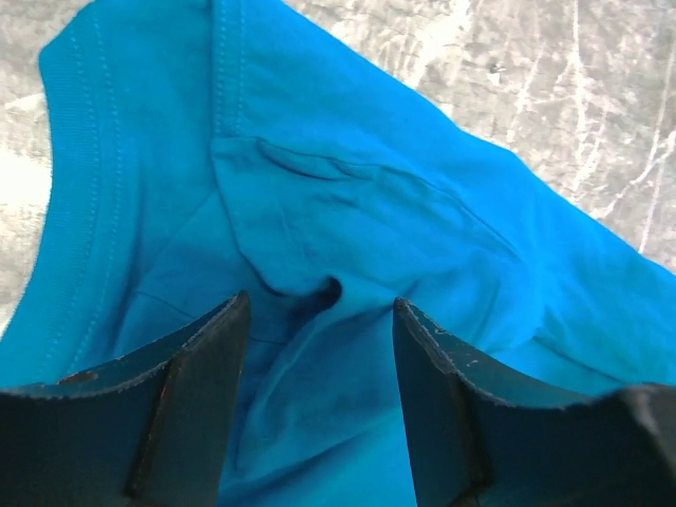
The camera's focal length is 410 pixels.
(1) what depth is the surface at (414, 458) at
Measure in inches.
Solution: 4.3 inches.
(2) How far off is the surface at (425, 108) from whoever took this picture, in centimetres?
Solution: 19.7 centimetres.
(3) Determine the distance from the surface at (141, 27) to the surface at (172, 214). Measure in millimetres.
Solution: 66 millimetres.
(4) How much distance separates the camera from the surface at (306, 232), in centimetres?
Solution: 17.8 centimetres.
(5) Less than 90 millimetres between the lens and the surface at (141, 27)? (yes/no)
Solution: No.
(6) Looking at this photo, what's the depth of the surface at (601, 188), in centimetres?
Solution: 30.8 centimetres.
